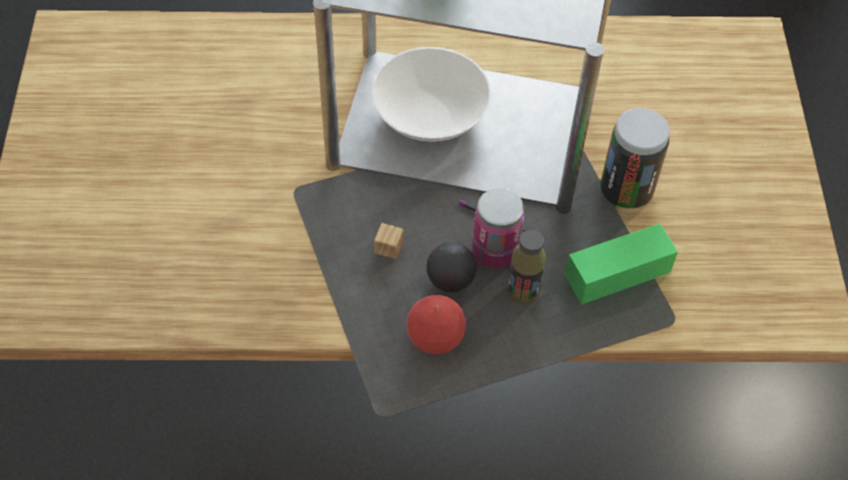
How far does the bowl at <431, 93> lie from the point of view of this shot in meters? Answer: 1.78 m.
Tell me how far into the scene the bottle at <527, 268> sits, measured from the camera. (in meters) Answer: 1.52 m.
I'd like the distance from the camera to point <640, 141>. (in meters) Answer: 1.58 m.
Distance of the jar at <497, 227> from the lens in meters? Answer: 1.54 m.
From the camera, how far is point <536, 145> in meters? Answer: 1.74 m.
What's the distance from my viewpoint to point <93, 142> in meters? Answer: 1.73 m.
